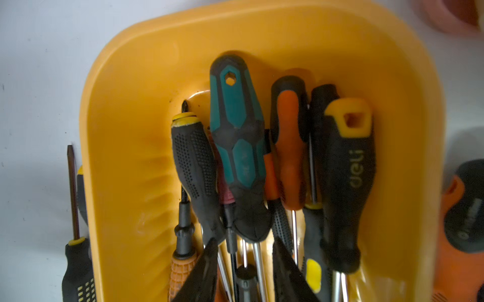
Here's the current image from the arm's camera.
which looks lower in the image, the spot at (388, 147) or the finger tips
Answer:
In the image, the finger tips appear lower than the spot at (388, 147).
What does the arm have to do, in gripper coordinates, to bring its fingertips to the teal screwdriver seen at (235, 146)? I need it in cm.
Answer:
It's 0.4 cm left, 4.8 cm up and 2.1 cm forward.
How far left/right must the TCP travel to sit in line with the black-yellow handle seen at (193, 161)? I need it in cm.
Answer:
Roughly 3.0 cm left.
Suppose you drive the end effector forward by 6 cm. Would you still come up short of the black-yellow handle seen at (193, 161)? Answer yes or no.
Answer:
no
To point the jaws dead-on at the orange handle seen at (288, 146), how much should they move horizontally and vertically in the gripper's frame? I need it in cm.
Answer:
Aligning the claw with the orange handle seen at (288, 146) in gripper coordinates takes 2.9 cm right and 4.1 cm up.
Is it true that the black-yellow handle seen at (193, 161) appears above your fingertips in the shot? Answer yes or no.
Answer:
Yes.
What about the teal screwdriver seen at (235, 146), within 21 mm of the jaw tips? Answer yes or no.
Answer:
no
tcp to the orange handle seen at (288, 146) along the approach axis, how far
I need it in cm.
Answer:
3.5 cm from the fingertips.
